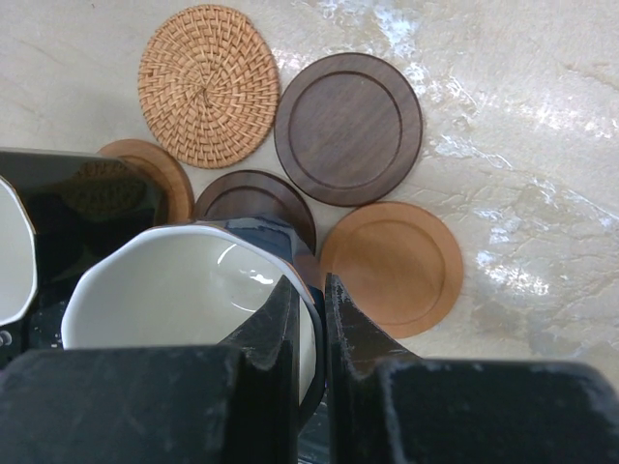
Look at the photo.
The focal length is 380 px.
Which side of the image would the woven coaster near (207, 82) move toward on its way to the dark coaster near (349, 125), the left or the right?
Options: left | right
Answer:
right
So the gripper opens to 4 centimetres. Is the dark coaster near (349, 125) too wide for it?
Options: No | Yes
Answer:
Yes
